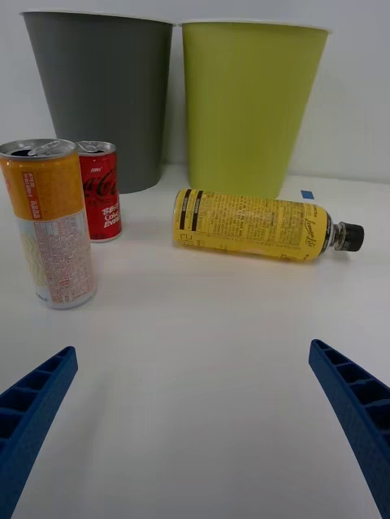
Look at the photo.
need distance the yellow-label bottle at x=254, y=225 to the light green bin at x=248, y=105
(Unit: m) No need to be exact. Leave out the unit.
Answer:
0.18
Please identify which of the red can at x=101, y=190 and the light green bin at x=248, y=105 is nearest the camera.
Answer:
red can
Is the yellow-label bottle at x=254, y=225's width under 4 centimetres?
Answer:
no
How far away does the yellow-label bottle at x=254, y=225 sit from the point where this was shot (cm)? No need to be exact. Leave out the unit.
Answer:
33
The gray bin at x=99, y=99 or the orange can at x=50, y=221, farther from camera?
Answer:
gray bin
